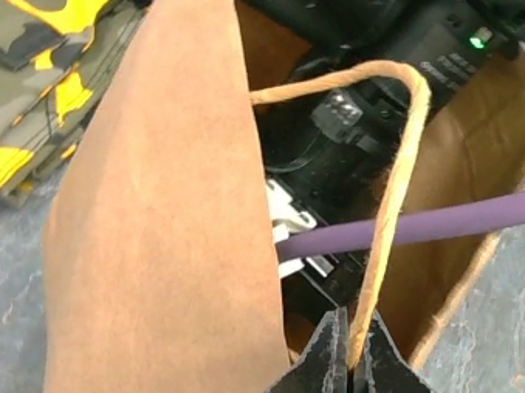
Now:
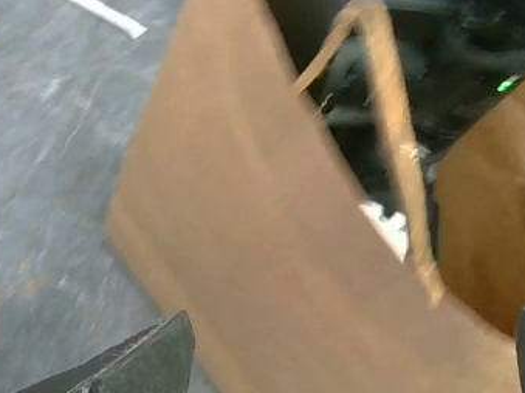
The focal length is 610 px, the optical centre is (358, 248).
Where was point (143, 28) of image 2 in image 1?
hidden
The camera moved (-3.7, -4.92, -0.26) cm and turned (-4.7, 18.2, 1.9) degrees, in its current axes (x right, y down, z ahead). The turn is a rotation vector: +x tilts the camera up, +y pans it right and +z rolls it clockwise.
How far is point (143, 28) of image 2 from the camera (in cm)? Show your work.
In image 1: hidden, so can't triangulate
Depth ≈ 58.9 cm
